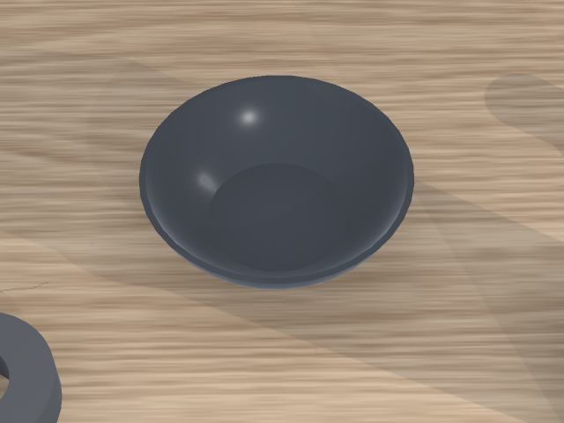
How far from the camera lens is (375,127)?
0.544 m

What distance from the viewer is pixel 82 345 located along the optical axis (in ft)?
1.655

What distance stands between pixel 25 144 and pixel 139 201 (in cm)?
7.0

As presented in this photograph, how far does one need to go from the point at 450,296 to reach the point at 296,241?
0.074 meters

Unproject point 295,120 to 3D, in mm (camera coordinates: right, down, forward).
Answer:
(7, -44, 563)

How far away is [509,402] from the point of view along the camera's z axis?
1.594 ft

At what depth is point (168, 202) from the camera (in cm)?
53.1

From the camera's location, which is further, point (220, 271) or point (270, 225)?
point (270, 225)

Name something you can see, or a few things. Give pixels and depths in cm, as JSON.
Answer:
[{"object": "bowl", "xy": [276, 181], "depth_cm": 55.7}]

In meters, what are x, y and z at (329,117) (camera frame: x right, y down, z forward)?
(0.022, -0.045, 0.558)

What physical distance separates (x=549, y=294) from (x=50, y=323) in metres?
0.220

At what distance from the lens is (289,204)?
54.8 cm

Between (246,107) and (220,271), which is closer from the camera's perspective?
(220,271)

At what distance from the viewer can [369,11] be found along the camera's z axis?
2.095 feet

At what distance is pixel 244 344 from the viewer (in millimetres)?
505

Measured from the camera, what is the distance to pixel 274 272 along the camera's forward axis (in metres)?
0.522

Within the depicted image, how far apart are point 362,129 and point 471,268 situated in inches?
3.25

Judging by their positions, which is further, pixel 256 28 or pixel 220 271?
pixel 256 28
